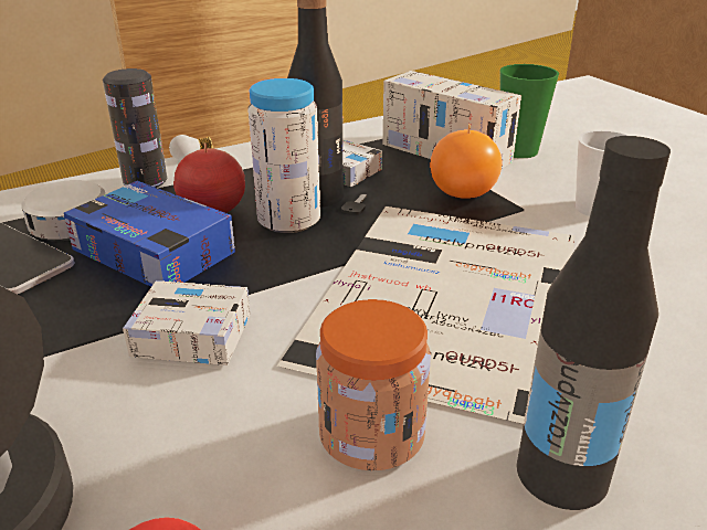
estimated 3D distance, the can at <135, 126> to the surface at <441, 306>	41.3 cm
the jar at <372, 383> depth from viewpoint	41.3 cm
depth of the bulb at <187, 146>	88.0 cm
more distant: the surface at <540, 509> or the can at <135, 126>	the can at <135, 126>
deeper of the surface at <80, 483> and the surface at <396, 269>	the surface at <396, 269>
